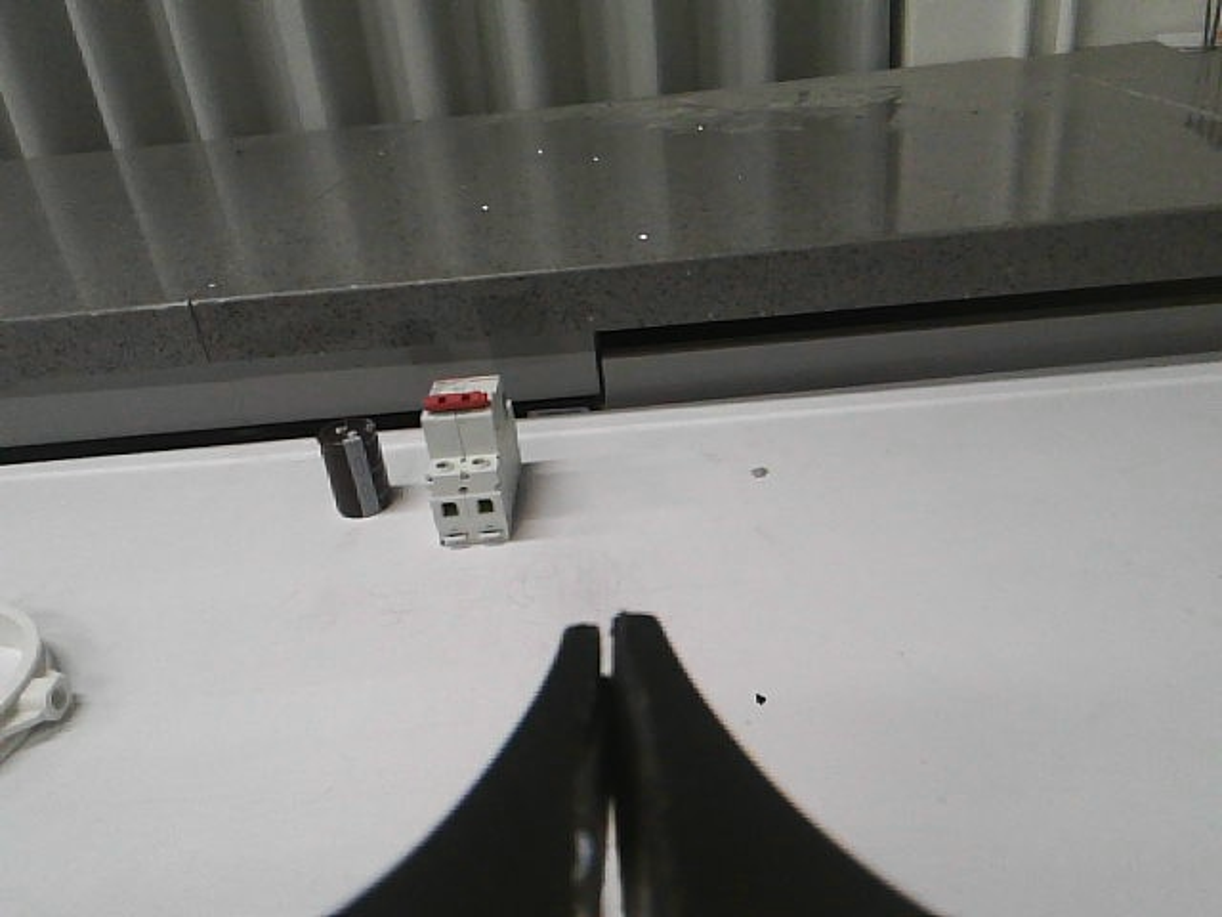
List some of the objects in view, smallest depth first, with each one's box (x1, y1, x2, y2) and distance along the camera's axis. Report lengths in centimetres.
1. white plastic object: [422, 376, 521, 546]; 45.2 cm
2. small black cylinder: [317, 418, 391, 518]; 48.3 cm

